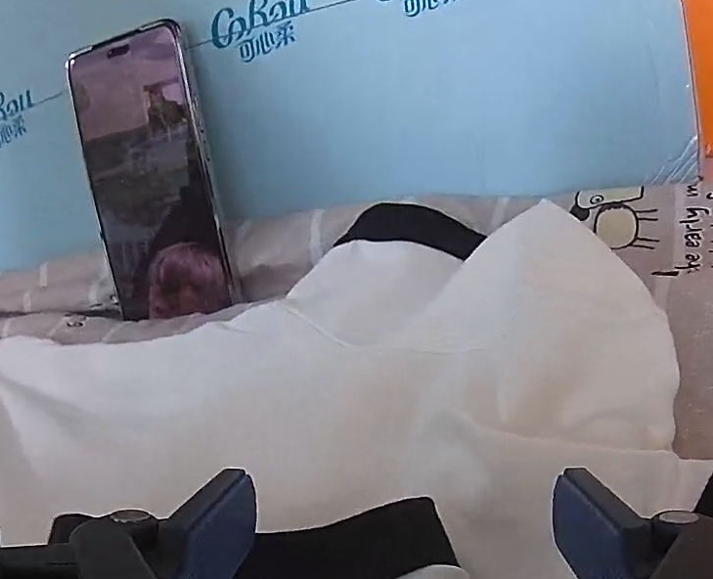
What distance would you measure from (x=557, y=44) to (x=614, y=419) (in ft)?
0.72

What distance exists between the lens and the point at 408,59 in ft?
1.18

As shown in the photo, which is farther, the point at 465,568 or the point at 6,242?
the point at 6,242

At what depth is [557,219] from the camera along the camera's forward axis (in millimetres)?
266

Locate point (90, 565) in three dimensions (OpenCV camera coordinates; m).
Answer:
(-0.034, 0.035, 0.084)

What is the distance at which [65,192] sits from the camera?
16.70 inches

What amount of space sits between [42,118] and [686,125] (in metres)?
0.37

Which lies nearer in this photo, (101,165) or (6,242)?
(101,165)

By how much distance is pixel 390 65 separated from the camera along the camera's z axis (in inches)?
14.27

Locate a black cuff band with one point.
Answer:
(346,558)

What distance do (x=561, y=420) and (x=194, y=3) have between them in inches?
11.22

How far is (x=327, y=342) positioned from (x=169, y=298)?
0.14 meters

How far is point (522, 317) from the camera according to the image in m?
0.24

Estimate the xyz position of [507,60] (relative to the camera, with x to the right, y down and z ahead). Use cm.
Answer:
(7.5, -11.7, 35.4)

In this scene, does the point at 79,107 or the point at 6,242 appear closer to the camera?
the point at 79,107

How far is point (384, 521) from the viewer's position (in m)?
0.20

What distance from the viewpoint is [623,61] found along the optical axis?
345 millimetres

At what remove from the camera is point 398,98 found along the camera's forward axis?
1.214ft
